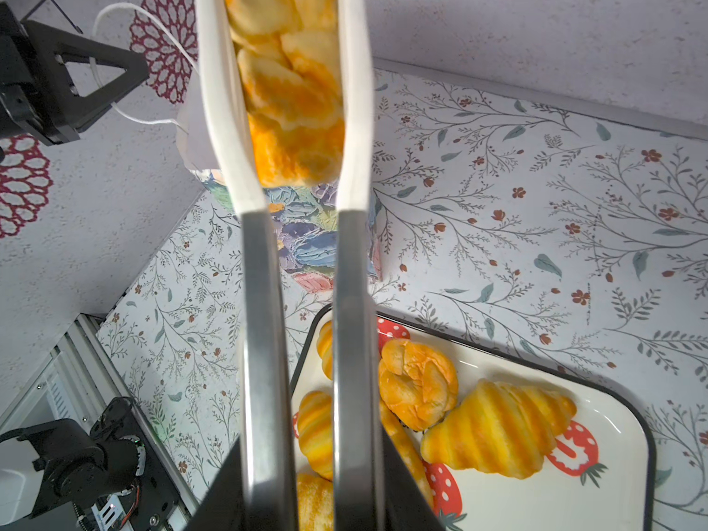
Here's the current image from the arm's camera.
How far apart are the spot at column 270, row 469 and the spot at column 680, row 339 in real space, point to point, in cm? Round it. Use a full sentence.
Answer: The actual distance between the spot at column 270, row 469 and the spot at column 680, row 339 is close to 45 centimetres.
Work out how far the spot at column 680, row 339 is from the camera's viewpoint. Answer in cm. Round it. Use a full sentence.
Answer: From the lens, the spot at column 680, row 339 is about 36 centimetres away.
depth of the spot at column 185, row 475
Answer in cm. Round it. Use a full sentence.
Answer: The distance from the camera to the spot at column 185, row 475 is 42 centimetres.
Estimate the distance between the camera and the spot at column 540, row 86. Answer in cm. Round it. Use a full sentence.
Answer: From the lens, the spot at column 540, row 86 is about 51 centimetres away.
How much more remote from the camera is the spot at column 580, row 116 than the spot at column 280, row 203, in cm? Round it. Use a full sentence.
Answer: The distance from the camera to the spot at column 580, row 116 exceeds that to the spot at column 280, row 203 by 21 centimetres.
